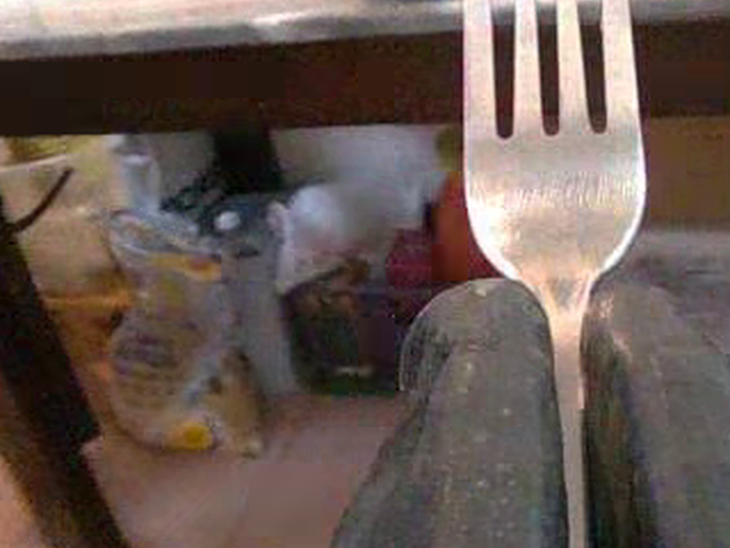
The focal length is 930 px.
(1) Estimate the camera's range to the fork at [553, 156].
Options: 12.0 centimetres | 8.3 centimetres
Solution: 12.0 centimetres
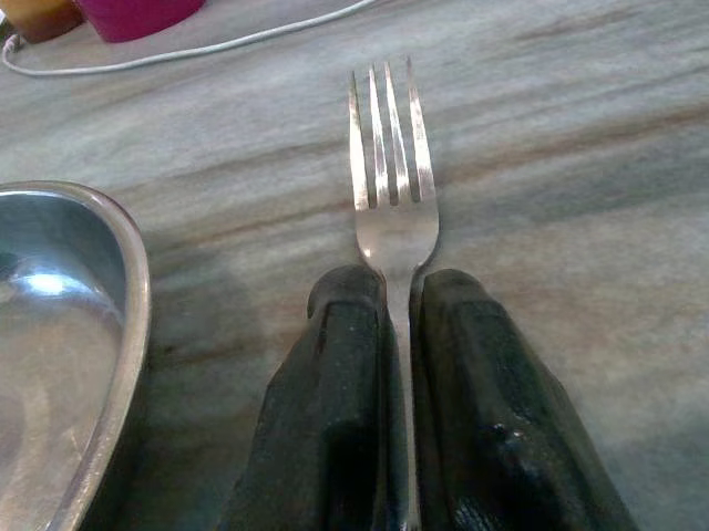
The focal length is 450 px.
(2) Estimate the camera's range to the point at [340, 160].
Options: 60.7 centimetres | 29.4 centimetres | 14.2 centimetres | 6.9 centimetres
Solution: 14.2 centimetres
